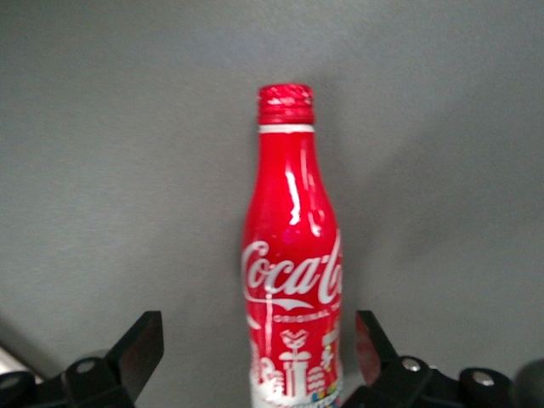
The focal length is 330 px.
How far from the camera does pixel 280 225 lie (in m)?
0.147

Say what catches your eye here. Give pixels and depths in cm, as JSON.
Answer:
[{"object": "coke bottle", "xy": [291, 255], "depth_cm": 14.5}]

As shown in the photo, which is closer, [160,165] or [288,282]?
[288,282]

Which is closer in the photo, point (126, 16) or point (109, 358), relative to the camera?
point (109, 358)

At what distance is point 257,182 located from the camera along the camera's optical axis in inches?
6.28

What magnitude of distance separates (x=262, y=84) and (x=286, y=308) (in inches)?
4.75

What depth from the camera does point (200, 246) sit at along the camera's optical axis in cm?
19.8

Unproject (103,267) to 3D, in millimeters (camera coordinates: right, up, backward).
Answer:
(-105, -38, -199)

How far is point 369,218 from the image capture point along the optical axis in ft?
0.648

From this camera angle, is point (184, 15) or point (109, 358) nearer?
point (109, 358)

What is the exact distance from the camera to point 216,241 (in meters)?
0.198

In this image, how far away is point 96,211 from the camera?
0.633 ft

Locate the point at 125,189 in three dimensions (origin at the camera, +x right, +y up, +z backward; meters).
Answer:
(-0.088, 0.008, -0.191)

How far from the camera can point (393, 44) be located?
0.182 m

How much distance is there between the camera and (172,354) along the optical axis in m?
0.209

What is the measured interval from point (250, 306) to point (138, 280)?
83mm

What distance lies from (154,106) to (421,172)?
160mm
